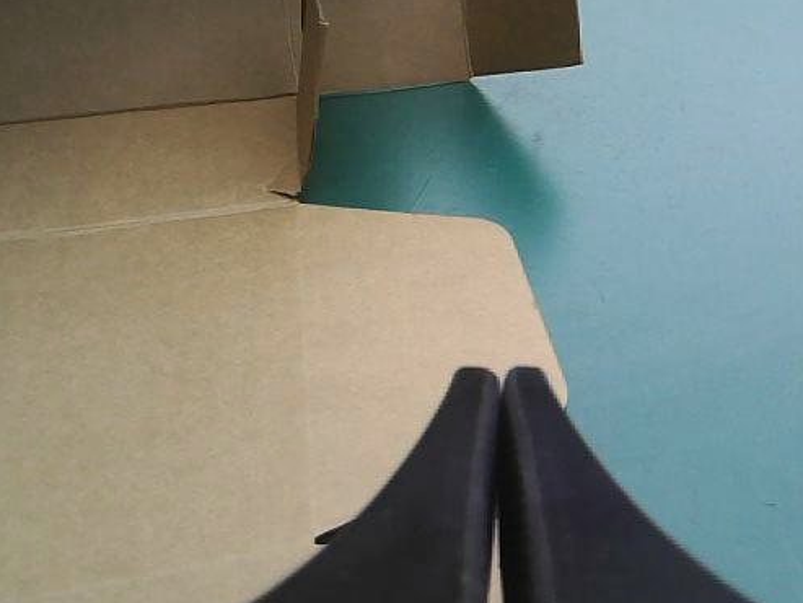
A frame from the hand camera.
How far forward is the lid seen at (168, 349), measured from the fingertips along where the gripper points? Measure in m. Answer in JSON.
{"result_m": 0.182}

How far left or right of the fingertips is the lid seen at (168, 349)? Measure in m. Answer in JSON. Positive means right.
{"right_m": -0.131}

